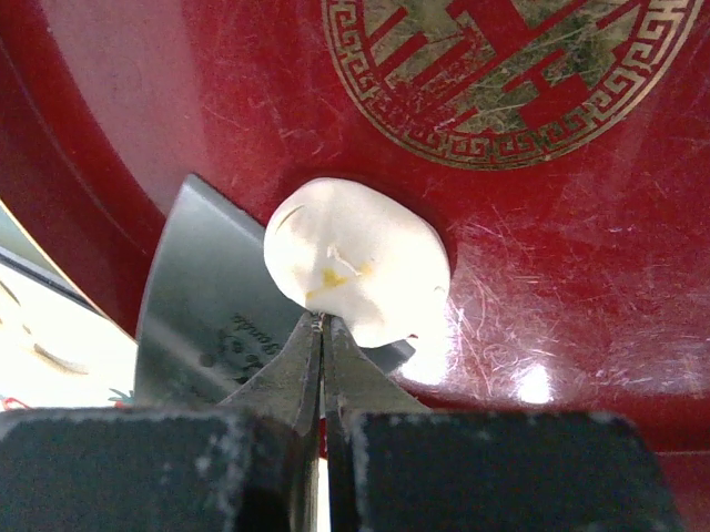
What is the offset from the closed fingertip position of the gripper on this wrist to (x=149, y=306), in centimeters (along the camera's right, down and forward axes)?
(-6.3, -0.3, 1.7)

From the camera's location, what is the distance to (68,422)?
33 mm

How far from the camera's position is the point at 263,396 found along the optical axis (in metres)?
0.083

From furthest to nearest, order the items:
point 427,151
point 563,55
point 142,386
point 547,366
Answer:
point 142,386 → point 547,366 → point 427,151 → point 563,55

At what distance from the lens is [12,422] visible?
34 millimetres

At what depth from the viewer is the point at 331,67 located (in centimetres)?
11.2

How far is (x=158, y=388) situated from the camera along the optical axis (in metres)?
0.180

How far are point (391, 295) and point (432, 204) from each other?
0.092 ft

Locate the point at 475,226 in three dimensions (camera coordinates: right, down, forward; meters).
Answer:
(0.031, -0.010, 0.126)

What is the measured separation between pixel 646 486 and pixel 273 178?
119 mm

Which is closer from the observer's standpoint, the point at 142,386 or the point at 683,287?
the point at 683,287

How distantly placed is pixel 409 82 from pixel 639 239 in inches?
2.54

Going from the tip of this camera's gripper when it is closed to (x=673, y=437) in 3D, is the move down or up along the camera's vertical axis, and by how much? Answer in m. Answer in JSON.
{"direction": "down", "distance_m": 0.034}

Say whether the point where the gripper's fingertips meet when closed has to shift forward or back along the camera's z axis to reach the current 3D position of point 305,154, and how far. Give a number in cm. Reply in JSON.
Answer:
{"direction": "back", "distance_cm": 2.0}

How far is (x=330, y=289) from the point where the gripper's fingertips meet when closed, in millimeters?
15

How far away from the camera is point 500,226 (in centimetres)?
12.4

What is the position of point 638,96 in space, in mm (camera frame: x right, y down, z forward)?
(56, -33, 97)

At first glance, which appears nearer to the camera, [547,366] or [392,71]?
[392,71]

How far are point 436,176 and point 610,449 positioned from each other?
0.306ft

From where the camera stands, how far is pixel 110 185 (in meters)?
0.160

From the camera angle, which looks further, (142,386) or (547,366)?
(142,386)

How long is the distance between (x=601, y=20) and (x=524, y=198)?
0.040 m

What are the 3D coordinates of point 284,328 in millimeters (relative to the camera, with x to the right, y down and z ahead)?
(-24, 21, 157)

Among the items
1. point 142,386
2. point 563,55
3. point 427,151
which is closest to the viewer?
point 563,55

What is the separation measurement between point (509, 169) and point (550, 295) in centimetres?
3.9

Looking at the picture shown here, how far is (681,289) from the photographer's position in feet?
0.389

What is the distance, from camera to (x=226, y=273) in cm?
15.4
